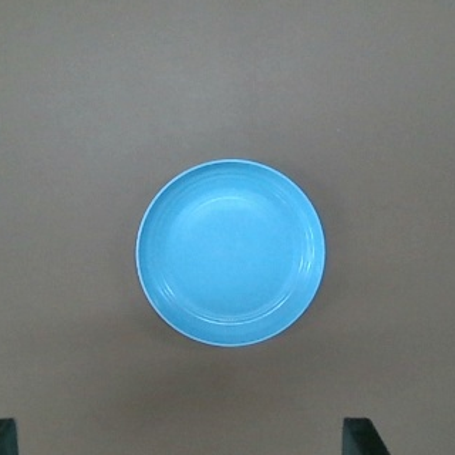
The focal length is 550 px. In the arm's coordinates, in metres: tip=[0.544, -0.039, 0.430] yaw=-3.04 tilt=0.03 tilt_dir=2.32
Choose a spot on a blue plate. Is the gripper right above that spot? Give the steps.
Blue plate: pixel (229, 243)
Spot straight below the gripper: (200, 237)
Gap right in the image ≈ 0.031 m
Gap up in the image ≈ -0.008 m
Image right, in the arm's axes = (cos(yaw), sin(yaw)) = (cos(-3.04), sin(-3.04)) = (-0.995, -0.101)
Image up, in the arm's axes = (-sin(yaw), cos(yaw)) = (0.101, -0.995)
Move = gap right × image right + gap up × image up = 0.031 × (-0.995, -0.101) + (-0.008) × (0.101, -0.995) = (-0.032, 0.005) m
Goal = tip + move = (0.544, -0.039) + (-0.032, 0.005) = (0.512, -0.034) m
Distance to move = √((-0.032)² + 0.005²) = 0.032 m
Lined up (within 0.02 m)? 0.032 ≥ 0.02, so no
